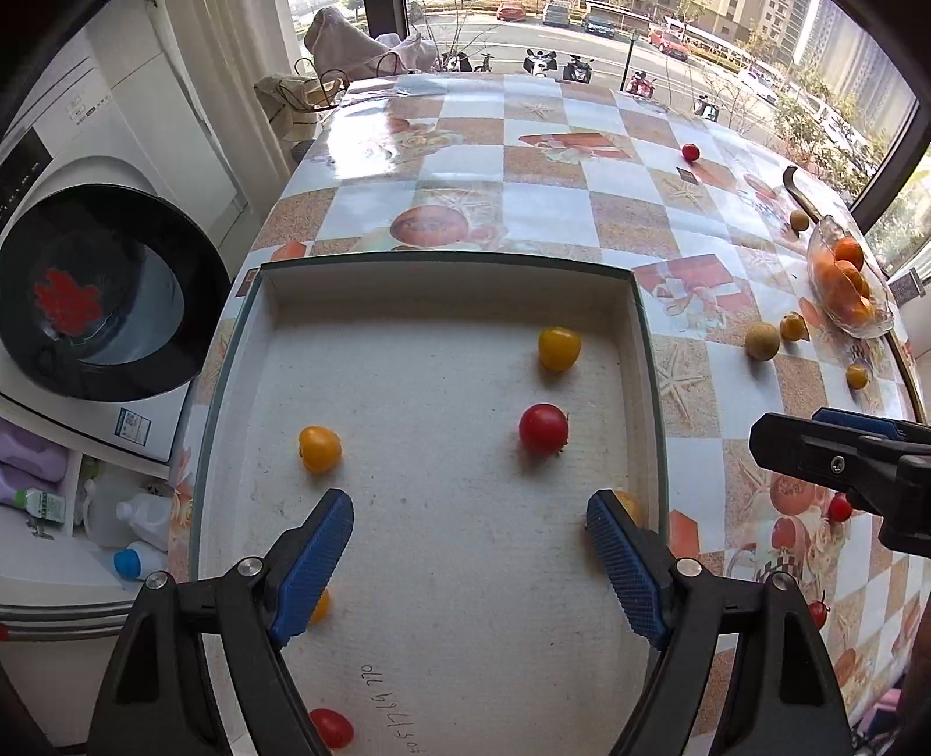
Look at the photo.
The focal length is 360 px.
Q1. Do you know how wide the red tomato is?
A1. around 2.2 cm

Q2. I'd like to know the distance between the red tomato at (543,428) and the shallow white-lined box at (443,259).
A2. around 9.7 cm

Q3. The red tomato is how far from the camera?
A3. around 15.0 cm

